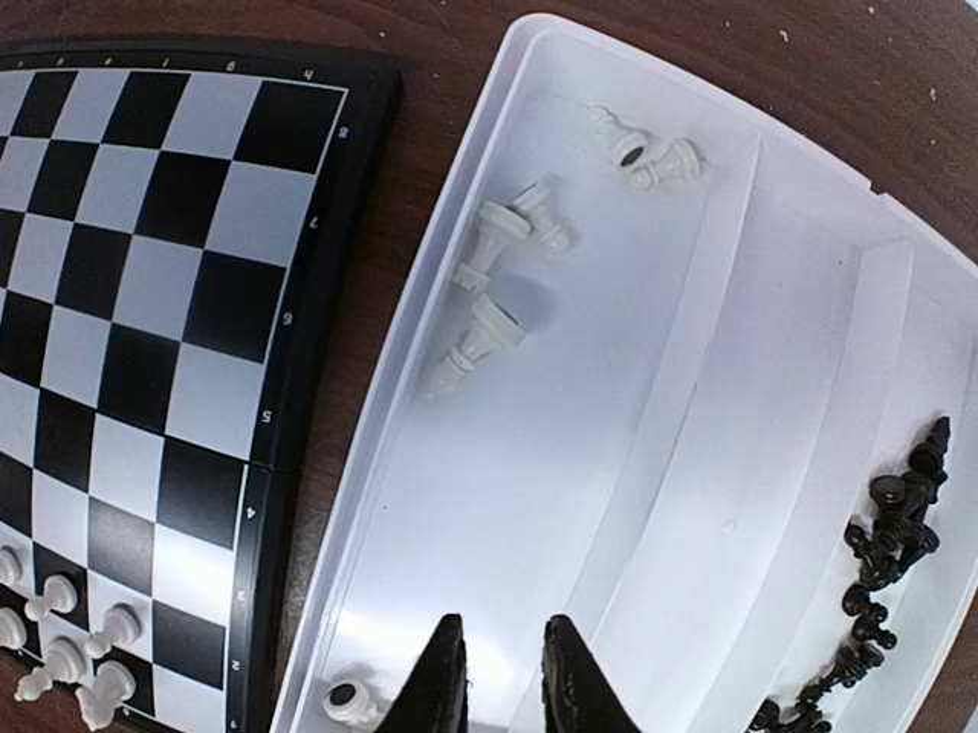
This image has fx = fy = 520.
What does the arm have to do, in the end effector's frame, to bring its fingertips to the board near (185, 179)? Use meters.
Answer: left by 0.109 meters, up by 0.085 meters, forward by 0.098 meters
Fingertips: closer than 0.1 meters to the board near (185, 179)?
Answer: nope
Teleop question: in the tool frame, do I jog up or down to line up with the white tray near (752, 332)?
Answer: up
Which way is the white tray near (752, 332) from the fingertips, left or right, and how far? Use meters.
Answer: right by 0.094 meters
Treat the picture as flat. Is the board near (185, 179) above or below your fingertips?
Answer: above
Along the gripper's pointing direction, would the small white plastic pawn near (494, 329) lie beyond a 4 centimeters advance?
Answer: yep
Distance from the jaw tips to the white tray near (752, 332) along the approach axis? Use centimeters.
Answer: 10.6 centimeters
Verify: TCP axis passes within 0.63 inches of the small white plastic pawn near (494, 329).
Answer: nope
